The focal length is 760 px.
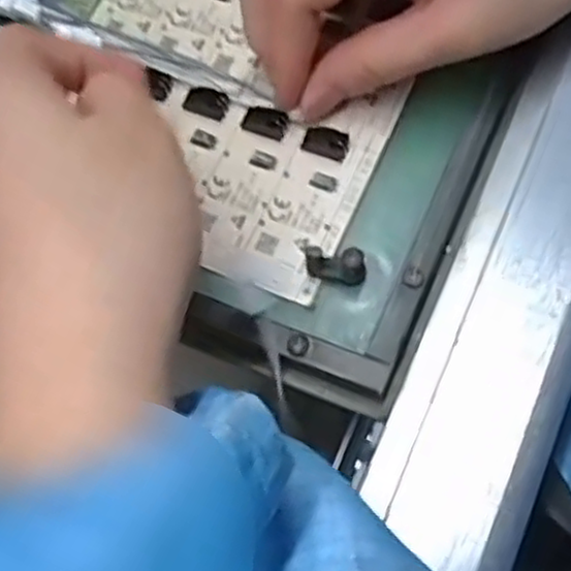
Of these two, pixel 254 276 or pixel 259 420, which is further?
pixel 254 276

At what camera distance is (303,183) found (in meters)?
0.278

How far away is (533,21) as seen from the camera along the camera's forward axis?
258 millimetres

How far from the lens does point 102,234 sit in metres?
0.171

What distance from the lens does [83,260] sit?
6.62 inches

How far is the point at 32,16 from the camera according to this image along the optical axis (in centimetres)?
30.2

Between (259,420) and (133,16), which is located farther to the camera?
(133,16)

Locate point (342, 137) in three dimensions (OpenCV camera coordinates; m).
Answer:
(0.020, -0.052, 0.278)

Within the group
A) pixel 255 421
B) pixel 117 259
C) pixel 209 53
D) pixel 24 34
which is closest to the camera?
pixel 255 421

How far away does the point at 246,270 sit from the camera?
26.7cm

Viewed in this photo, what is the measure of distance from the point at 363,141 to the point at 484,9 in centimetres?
6.0

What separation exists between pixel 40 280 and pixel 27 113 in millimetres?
46

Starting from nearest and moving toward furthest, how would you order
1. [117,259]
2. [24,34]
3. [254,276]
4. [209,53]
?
[117,259]
[24,34]
[254,276]
[209,53]

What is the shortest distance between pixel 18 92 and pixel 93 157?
0.034 metres

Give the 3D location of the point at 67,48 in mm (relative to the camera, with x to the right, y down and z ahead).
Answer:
(-66, -72, 245)

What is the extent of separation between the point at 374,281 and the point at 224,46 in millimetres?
115

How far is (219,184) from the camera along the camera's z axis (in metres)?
0.281

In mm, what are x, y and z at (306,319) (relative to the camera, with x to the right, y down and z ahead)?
(7, 12, 256)

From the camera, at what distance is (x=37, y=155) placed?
7.00 inches

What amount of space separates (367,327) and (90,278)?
111 mm

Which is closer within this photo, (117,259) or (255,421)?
(255,421)

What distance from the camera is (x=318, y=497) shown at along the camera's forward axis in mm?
176

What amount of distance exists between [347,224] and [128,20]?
0.412ft
